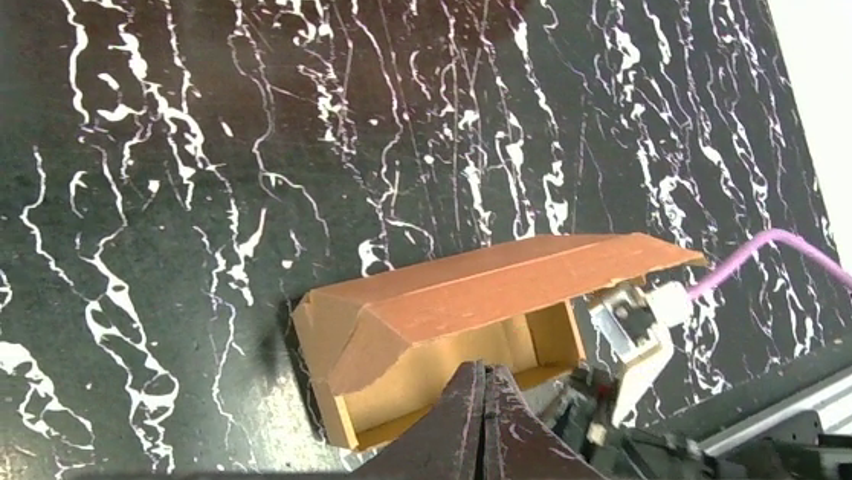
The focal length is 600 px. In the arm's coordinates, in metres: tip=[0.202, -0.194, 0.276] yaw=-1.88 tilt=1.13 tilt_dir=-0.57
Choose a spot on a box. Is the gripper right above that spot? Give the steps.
Box: at (385, 338)
Where the gripper would land: (281, 399)
Offset right in the picture: about 0.012 m
Offset up in the picture: about 0.023 m
Picture right, in the arm's axes = (cos(yaw), sin(yaw)) = (cos(-1.88), sin(-1.88)) = (-0.304, -0.953)
Picture up, in the arm's axes = (-sin(yaw), cos(yaw)) = (0.953, -0.304)
Move = offset right * picture right + offset up * picture up = 0.012 * (-0.304, -0.953) + 0.023 * (0.953, -0.304) = (0.018, -0.018) m
Goal = tip + move = (0.202, -0.194) + (0.018, -0.018) = (0.220, -0.212) m
Length of the move = sqrt(0.018^2 + (-0.018)^2) = 0.025 m
Lined up (within 0.02 m)? 0.025 >= 0.02, so no
